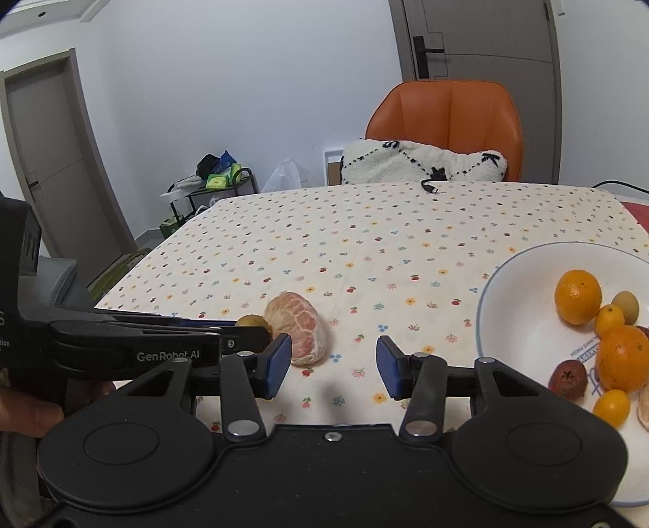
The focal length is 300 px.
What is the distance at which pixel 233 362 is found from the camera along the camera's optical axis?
8.8 cm

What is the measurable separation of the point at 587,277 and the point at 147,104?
2497 millimetres

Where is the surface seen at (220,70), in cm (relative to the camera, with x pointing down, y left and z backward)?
(-121.3, 69.4, -147.1)

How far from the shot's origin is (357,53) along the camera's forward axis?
1279 mm

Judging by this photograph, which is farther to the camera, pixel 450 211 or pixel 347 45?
pixel 347 45

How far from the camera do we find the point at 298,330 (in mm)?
203

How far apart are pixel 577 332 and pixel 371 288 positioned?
0.170 m

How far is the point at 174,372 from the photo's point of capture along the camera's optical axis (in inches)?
3.02

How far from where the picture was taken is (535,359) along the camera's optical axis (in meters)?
0.154

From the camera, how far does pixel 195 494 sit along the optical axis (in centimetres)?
3.6

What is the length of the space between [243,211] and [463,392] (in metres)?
0.446

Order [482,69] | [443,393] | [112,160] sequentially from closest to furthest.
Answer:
1. [443,393]
2. [482,69]
3. [112,160]

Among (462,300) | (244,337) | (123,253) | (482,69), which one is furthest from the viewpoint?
(123,253)

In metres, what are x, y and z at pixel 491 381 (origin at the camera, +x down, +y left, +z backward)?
(0.032, -0.044, -0.073)

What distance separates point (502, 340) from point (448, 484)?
0.141 metres

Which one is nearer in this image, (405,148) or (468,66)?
(405,148)

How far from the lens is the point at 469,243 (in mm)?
281

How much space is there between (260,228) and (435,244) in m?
0.229

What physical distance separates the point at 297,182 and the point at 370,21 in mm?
962

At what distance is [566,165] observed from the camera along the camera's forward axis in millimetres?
1172

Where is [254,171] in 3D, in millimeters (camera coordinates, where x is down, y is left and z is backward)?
(-624, 509, -1834)

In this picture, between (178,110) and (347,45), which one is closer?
(347,45)

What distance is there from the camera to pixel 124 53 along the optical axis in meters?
1.439
